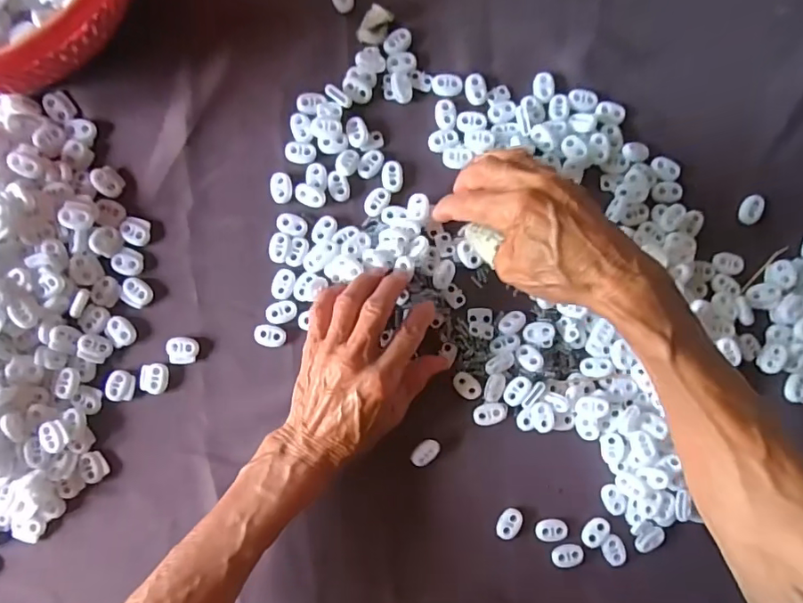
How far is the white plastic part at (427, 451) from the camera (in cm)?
37.5
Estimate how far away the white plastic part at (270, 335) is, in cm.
37.7
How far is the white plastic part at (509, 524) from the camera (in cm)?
38.0
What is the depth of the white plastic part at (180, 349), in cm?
37.8
